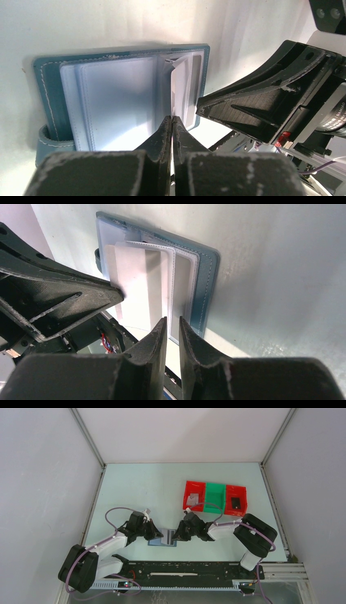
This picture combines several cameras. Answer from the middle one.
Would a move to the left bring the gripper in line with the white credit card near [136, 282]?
Yes.
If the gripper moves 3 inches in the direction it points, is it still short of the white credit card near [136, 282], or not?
No.
